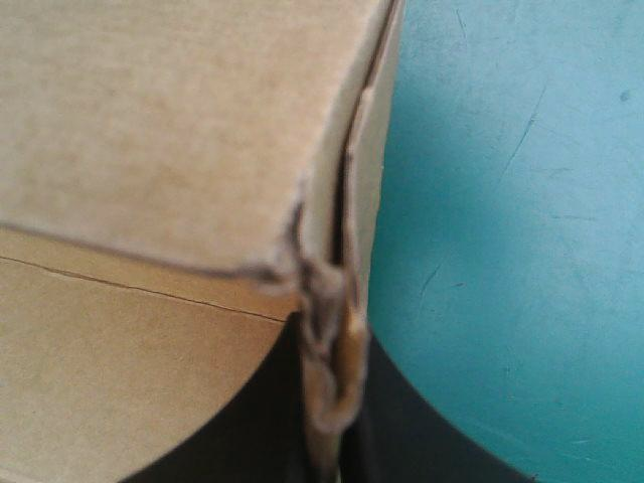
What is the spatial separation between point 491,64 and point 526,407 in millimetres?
162

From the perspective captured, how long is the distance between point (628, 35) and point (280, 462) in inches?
8.83

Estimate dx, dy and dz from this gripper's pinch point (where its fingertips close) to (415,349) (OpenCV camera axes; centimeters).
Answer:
(4.6, 3.4, 12.8)

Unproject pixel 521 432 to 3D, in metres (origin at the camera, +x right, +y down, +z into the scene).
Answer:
(0.098, 0.104, 0.243)

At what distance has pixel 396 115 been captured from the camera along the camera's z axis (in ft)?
0.777

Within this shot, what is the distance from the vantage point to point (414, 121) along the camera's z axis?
0.235 metres

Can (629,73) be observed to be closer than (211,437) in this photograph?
No

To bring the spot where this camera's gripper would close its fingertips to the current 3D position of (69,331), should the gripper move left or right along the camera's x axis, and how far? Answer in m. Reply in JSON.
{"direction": "left", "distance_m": 0.114}

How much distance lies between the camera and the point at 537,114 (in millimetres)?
222

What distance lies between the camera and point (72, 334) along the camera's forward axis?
22.5 cm

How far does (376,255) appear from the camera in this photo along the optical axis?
0.248 meters

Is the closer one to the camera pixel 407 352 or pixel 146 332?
pixel 146 332

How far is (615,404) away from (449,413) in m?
0.075

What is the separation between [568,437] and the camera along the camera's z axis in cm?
23.8

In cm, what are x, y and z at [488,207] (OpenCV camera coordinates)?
(7.8, -0.5, 23.3)

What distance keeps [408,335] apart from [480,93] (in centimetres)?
12.2

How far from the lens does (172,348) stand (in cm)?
22.2

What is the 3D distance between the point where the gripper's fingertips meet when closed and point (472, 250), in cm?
13.6

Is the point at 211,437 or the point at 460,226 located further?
the point at 460,226

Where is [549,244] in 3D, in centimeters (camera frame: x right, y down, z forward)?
(10.4, 1.2, 22.8)

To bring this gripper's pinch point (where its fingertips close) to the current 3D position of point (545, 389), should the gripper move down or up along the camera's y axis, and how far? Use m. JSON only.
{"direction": "down", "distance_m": 0.049}

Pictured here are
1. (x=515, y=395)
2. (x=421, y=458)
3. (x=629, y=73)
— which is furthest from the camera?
(x=515, y=395)

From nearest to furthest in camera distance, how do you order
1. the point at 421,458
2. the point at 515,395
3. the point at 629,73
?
1. the point at 421,458
2. the point at 629,73
3. the point at 515,395

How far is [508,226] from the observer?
231 millimetres

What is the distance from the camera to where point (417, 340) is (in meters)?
0.250

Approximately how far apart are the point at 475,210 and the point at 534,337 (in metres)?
0.066

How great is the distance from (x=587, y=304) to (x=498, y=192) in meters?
0.064
